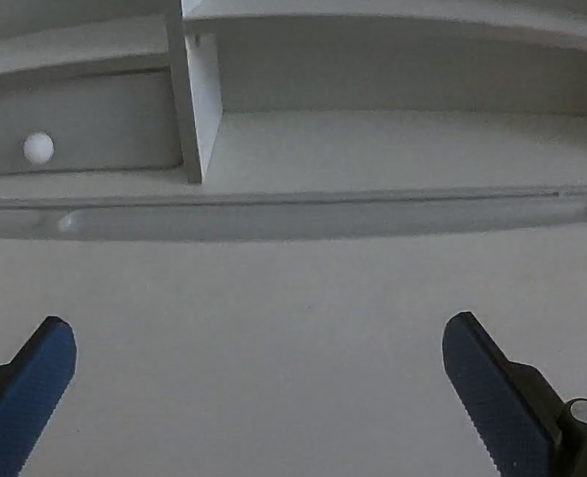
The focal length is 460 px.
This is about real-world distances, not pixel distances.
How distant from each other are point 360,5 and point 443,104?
18.3 cm

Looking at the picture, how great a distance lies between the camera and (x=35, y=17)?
0.365 m

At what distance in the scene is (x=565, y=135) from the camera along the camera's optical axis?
1.368 feet

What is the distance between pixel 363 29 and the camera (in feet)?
0.906

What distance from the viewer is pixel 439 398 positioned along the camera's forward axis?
0.209m

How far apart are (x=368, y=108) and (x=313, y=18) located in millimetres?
185

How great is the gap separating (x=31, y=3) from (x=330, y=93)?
0.322 meters

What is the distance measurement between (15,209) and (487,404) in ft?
1.202

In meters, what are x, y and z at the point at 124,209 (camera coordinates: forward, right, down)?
(0.327, -0.127, -0.021)

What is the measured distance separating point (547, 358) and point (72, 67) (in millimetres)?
367

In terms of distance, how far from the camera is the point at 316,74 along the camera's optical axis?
0.422 metres

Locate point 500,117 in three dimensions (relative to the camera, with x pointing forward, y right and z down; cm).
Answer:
(44.5, 22.7, -12.5)

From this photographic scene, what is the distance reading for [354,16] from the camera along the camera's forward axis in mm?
272

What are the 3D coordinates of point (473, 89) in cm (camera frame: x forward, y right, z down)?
(43.9, 19.4, -15.4)

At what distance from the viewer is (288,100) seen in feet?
1.431

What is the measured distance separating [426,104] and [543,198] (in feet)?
0.562

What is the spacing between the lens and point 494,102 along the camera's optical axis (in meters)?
0.447

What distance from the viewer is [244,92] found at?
0.429m

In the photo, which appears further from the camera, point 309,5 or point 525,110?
point 525,110
